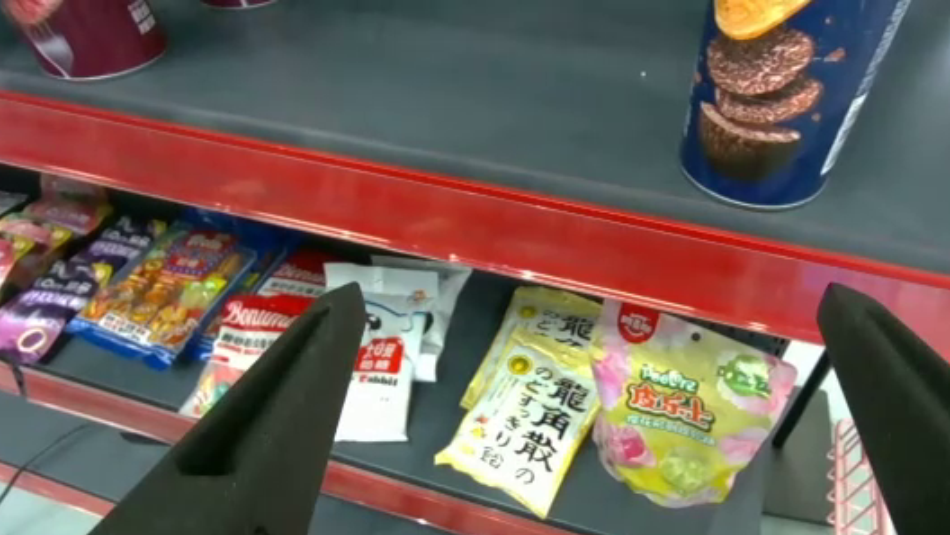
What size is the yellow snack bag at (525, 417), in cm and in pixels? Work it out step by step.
True span ≈ 18.4 cm
Edges: (491, 485), (564, 342)
Span in the image = √((564 − 491)² + (485 − 342)²) = 161 px
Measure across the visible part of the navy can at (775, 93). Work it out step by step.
True span ≈ 6.5 cm
Edges: (694, 77), (859, 110)
Span in the image = √((859 − 694)² + (110 − 77)²) = 168 px
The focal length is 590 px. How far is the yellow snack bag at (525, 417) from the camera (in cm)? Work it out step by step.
Distance from the camera = focal length × true span / span in the image = 590 × 18.4 / 161 = 67.4 cm
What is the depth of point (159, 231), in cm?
82.3
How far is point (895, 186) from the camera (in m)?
0.272
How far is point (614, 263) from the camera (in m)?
0.270
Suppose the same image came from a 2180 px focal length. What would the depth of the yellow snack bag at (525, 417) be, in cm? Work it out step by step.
Distance from the camera = focal length × true span / span in the image = 2180 × 18.4 / 161 = 249.1 cm
